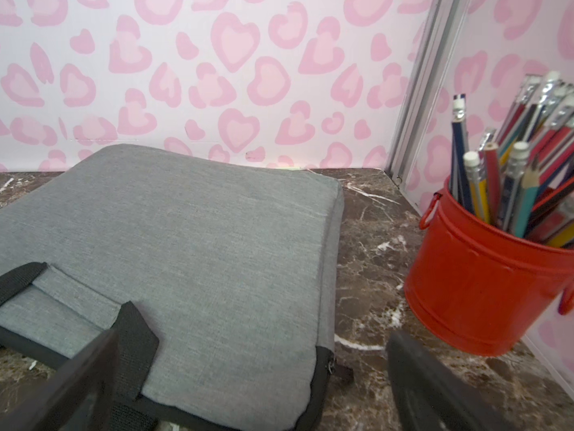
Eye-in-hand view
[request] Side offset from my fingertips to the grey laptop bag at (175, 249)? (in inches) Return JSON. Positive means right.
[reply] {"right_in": -3.2}
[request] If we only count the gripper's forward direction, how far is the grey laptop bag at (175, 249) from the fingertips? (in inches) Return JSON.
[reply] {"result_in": 6.5}
